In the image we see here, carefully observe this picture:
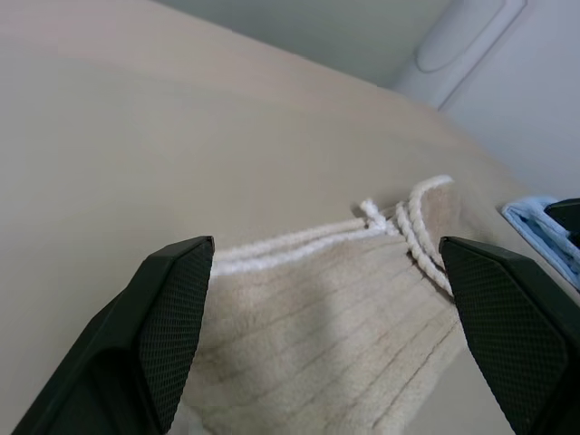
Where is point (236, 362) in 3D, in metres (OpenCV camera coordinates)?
(-0.021, 0.055, 0.136)

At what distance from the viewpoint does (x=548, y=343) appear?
60 millimetres

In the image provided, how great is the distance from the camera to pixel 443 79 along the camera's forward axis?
897mm

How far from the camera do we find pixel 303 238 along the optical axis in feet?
0.701

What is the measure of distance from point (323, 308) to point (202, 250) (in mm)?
101

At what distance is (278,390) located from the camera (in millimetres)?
138

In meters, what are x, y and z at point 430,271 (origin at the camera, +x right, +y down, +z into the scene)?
(0.096, 0.036, 0.242)

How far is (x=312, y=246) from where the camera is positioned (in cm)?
20.9

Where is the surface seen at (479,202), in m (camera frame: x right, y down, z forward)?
(0.263, -0.023, 0.491)

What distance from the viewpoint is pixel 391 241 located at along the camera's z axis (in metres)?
0.251

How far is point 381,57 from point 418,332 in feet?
2.801

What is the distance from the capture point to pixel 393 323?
19.6 cm

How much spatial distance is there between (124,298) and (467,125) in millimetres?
989

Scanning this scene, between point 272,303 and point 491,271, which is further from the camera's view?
point 272,303

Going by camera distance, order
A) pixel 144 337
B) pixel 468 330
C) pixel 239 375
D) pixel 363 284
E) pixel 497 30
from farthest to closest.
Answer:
pixel 497 30 → pixel 363 284 → pixel 239 375 → pixel 468 330 → pixel 144 337

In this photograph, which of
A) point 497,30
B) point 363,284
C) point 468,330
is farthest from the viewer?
point 497,30

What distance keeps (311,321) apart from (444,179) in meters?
0.185

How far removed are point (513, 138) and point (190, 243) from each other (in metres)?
0.993

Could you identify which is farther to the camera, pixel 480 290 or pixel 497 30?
pixel 497 30

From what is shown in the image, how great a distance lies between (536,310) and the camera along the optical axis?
0.207ft

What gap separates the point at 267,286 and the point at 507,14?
100.2cm

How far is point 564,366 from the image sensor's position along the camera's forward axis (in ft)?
0.188

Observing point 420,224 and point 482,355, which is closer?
point 482,355
